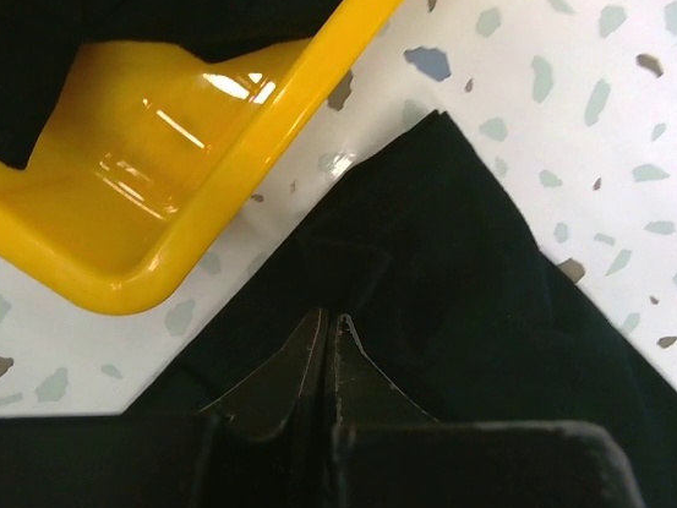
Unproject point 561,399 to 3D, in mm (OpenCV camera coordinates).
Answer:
(100, 66, 212)

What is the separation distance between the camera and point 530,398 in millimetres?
210

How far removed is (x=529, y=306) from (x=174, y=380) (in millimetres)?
151

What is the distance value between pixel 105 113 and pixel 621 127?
20.6cm

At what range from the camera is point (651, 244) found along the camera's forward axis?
0.690 ft

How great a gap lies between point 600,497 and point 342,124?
0.556ft

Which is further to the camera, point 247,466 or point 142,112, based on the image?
point 142,112

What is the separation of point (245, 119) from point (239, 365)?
9.7 centimetres

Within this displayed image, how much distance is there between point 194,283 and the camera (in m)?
0.191

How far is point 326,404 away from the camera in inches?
3.32

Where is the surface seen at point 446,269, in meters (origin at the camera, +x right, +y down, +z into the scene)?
(0.045, 0.007, 0.197)

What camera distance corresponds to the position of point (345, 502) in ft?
0.102

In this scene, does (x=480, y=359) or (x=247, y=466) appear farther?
(x=480, y=359)

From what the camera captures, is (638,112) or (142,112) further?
(638,112)

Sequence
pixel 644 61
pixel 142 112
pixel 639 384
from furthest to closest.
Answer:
1. pixel 639 384
2. pixel 644 61
3. pixel 142 112

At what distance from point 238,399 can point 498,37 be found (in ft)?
0.561

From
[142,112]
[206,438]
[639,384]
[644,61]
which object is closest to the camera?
[206,438]

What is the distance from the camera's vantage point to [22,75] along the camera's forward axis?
0.134 meters

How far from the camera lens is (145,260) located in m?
0.126

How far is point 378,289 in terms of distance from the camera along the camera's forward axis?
7.69 inches

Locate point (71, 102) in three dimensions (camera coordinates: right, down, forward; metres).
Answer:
(-0.094, -0.054, 0.169)

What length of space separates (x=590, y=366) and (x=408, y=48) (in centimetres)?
15.9

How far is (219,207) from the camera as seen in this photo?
12.4 cm
